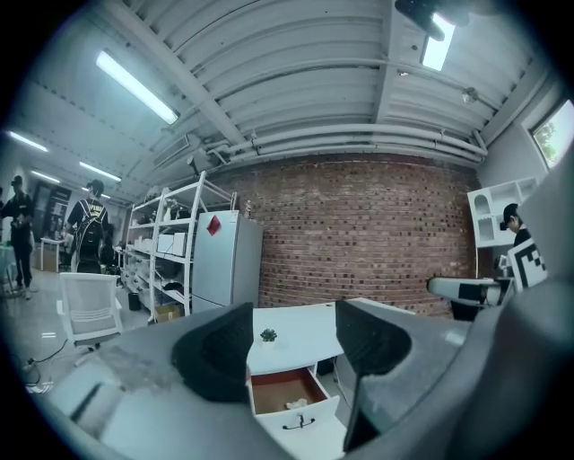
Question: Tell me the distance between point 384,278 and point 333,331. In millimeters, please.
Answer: 923 mm

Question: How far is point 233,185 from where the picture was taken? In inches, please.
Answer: 75.0 in

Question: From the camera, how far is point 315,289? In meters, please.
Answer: 1.359 m

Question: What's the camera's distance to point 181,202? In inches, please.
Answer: 67.5 in

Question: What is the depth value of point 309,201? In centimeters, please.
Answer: 153.4 cm

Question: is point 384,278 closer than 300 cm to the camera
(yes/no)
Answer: Yes

